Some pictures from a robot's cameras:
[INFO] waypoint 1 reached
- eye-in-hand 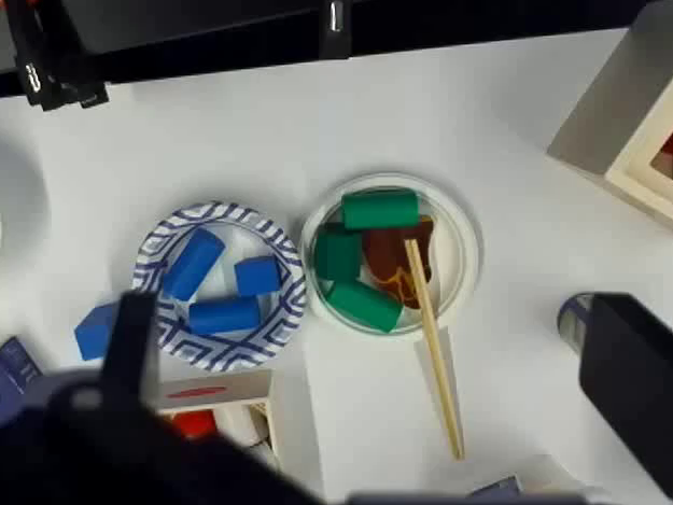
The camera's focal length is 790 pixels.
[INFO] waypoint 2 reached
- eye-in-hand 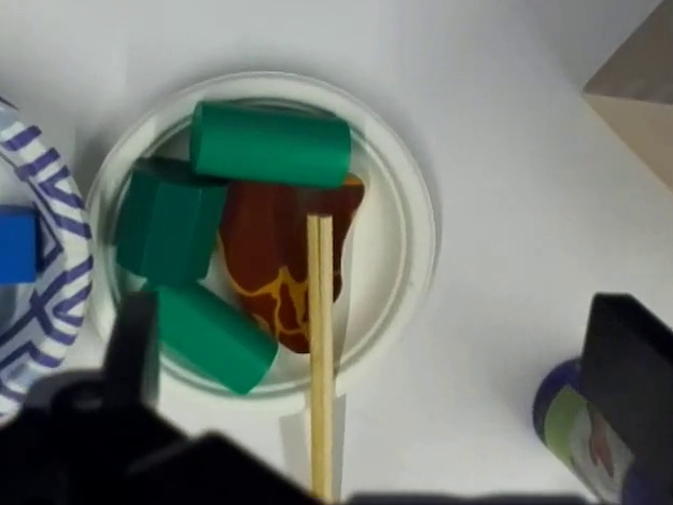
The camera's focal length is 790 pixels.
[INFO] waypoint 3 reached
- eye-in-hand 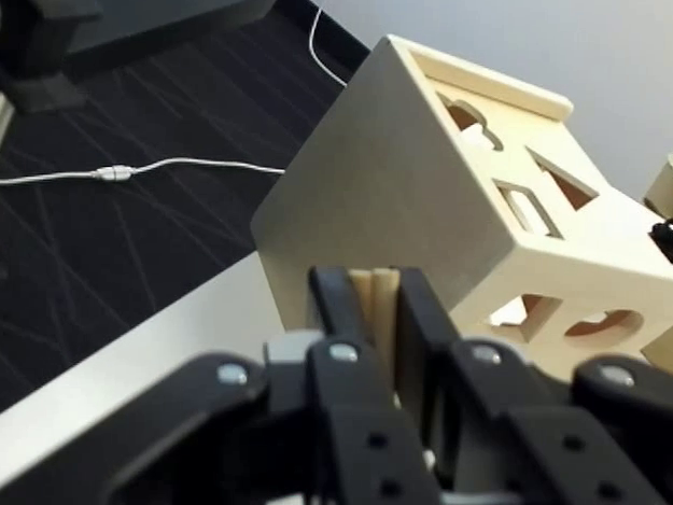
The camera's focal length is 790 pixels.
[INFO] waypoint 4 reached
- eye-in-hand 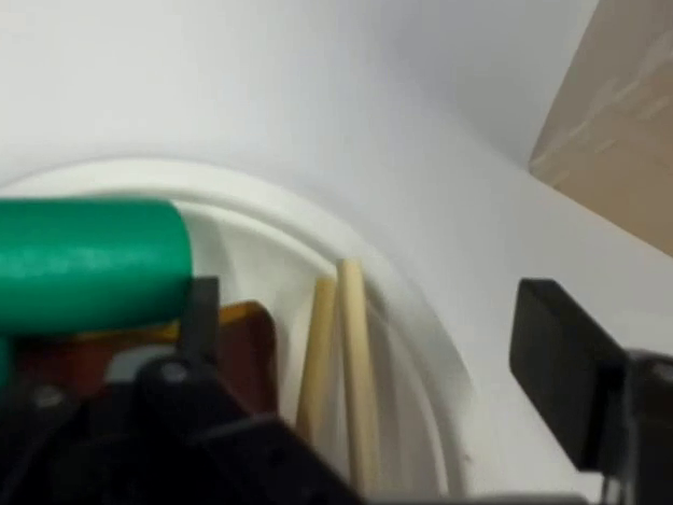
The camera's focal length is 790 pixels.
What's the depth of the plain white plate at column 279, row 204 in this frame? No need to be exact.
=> 8 inches
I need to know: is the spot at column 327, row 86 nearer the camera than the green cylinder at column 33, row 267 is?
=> no
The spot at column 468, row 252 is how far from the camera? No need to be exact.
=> 9 inches
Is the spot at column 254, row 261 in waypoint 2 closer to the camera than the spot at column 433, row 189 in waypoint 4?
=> no
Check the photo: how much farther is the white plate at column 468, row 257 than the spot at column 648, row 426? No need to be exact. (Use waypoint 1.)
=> 22 inches
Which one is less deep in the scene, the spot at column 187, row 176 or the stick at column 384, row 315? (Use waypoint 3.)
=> the stick at column 384, row 315
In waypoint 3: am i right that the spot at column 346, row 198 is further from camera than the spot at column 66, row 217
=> no
